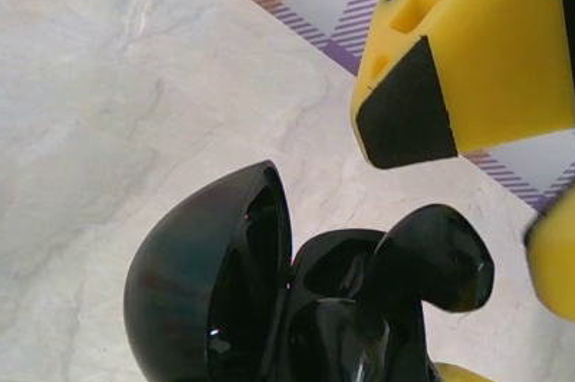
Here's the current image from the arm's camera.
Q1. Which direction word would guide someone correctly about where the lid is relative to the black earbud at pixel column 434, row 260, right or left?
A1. left

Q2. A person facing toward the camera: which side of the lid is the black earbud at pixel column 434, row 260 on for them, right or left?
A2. left

